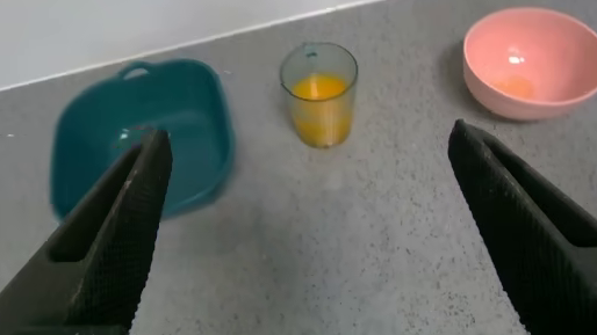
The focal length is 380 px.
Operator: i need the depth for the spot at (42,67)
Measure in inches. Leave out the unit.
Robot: 23.0
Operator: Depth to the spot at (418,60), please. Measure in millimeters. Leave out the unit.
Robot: 528
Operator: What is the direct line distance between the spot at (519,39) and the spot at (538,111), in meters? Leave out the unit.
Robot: 0.121
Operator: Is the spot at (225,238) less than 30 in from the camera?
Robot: yes
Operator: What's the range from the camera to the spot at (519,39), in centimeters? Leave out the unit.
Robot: 47.1
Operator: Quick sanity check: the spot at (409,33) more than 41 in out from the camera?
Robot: no
